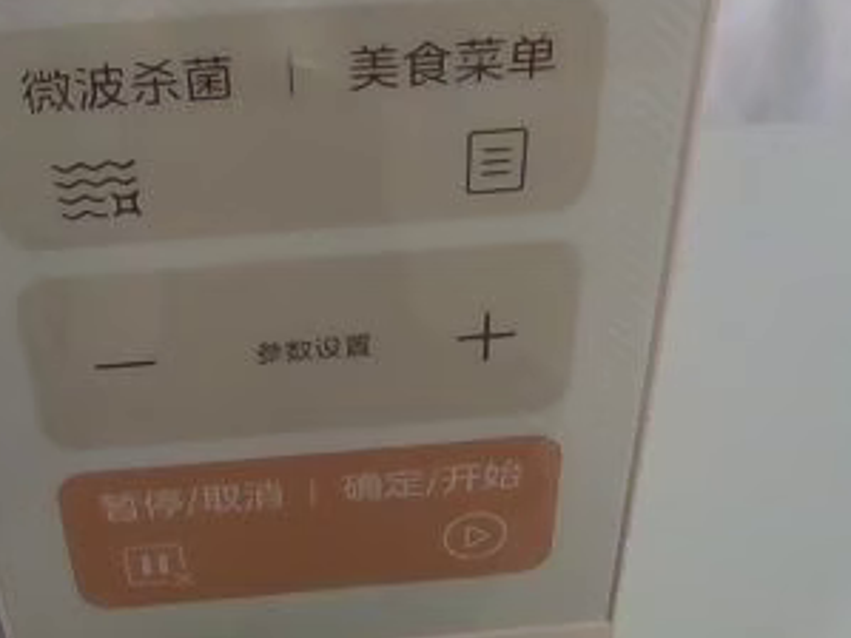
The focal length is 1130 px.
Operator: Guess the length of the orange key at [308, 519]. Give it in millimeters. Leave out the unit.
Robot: 59
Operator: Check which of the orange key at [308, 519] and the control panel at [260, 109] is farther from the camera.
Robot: orange key
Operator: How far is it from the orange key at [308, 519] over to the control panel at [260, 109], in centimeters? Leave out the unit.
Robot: 5.4
